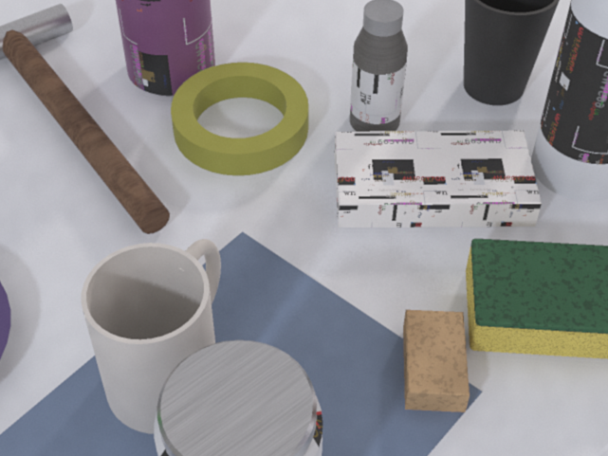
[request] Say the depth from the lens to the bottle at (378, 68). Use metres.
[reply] approximately 0.75 m
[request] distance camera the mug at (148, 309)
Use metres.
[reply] approximately 0.63 m
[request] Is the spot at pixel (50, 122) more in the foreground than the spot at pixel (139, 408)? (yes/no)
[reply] no
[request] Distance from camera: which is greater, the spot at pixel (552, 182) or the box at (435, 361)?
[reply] the spot at pixel (552, 182)
